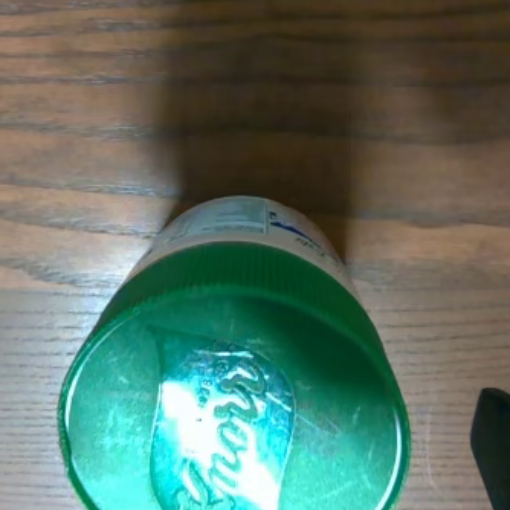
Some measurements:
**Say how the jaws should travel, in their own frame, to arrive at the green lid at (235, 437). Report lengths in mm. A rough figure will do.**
5 right, 4 up, 3 back

